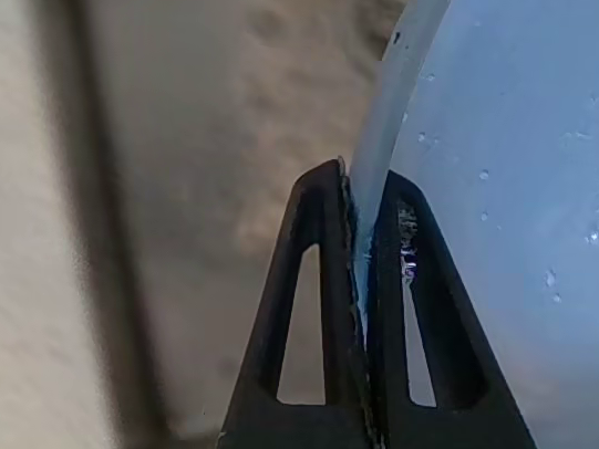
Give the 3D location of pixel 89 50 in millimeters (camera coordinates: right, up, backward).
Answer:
(-149, 123, -502)

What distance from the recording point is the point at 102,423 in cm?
30.1

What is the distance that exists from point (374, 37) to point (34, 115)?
1.101 ft

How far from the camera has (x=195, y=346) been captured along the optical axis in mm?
519

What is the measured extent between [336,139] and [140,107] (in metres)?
0.148

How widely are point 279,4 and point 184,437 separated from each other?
32.7 centimetres

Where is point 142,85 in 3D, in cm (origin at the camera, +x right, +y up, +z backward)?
(-11.4, 10.1, -51.5)

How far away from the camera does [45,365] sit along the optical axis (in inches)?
11.50

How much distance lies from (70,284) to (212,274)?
234 millimetres

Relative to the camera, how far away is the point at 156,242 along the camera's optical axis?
20.25 inches

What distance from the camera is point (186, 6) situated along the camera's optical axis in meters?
0.525

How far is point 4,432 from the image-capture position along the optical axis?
0.290 m

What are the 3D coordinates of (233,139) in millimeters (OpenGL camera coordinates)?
(-49, 63, -531)

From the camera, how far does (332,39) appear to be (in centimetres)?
55.1

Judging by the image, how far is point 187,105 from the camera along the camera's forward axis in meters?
0.523

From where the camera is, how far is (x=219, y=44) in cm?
53.0

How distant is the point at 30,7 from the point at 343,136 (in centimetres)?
30.1
